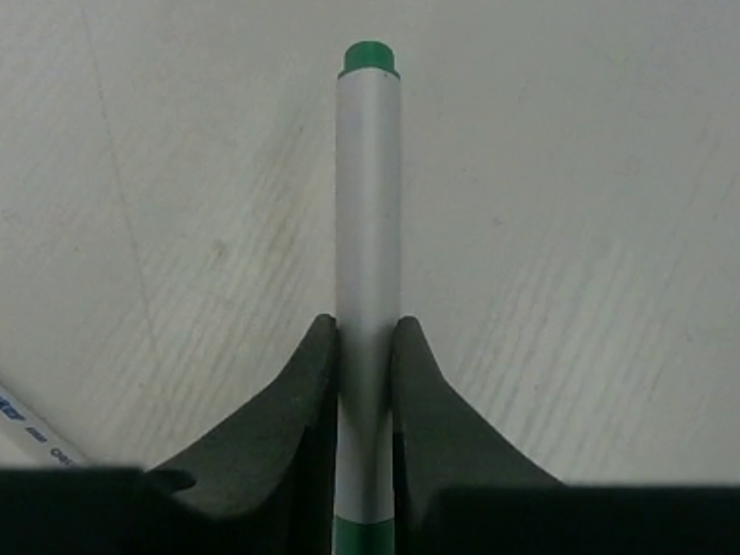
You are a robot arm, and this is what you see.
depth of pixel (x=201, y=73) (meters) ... 0.209
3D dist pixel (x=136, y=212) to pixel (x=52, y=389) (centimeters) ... 4.9
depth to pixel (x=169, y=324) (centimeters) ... 20.0
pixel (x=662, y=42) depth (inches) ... 8.7
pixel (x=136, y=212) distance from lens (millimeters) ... 203
